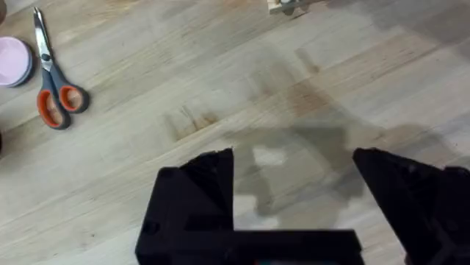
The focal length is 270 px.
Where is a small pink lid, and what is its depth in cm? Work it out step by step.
Pixel: (15, 60)
Endpoints: (15, 39), (15, 85)
Apparent size = 85 - 39 = 46 px
Physical size: about 7.4 cm
Depth = focal length * physical size / apparent size = 270 * 7.4 / 46 = 43.4 cm
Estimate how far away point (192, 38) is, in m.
0.417
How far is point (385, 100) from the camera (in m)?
0.379
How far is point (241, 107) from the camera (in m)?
0.400
